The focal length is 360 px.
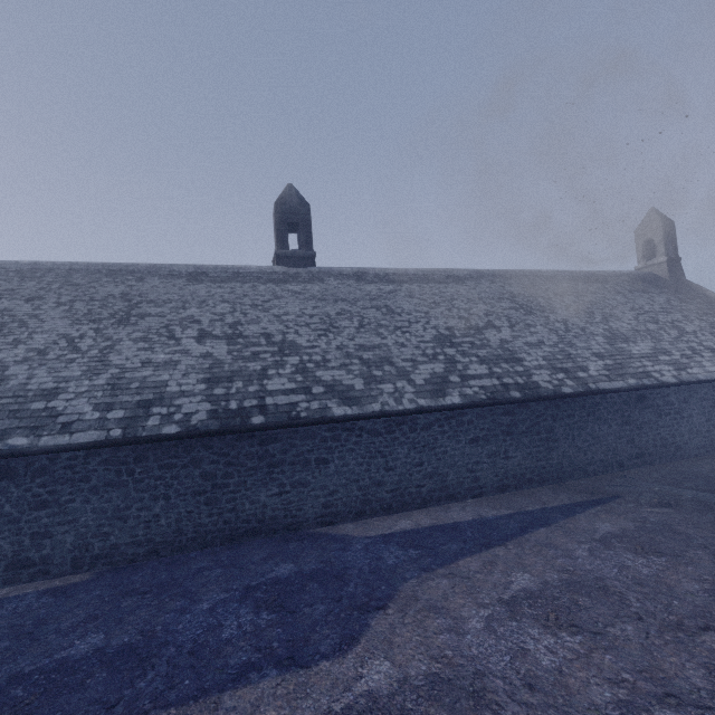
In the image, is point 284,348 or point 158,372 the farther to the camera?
point 284,348

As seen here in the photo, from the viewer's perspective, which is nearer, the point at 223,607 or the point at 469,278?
the point at 223,607

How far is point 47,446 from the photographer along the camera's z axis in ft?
25.6

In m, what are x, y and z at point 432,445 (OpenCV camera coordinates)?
(2.22, 2.59, 10.55)

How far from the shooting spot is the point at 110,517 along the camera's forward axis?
26.9 ft

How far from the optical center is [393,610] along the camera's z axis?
5.99 metres

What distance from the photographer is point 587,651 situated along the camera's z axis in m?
4.87

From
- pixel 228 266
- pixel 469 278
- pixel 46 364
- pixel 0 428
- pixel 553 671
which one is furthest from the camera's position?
pixel 469 278

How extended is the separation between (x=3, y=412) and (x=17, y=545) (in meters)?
2.98

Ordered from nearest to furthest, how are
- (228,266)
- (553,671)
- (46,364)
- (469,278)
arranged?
(553,671) → (46,364) → (228,266) → (469,278)

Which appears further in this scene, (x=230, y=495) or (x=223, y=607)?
(x=230, y=495)

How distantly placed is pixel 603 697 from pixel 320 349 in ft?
32.1

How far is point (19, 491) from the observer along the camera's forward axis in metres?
7.78

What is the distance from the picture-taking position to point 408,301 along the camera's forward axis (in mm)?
15609

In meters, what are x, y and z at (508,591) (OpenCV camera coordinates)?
(2.66, 4.11, 6.28)

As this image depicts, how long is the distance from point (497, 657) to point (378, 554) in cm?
335

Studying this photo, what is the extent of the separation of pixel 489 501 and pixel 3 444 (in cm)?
1212

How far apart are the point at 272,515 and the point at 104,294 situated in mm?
9931

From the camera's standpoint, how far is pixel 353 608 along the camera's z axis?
6125 millimetres

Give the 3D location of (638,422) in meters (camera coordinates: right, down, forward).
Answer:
(10.06, 2.34, 12.80)

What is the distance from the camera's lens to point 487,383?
11.6 m

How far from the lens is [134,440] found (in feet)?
27.2

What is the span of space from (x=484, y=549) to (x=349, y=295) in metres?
10.7
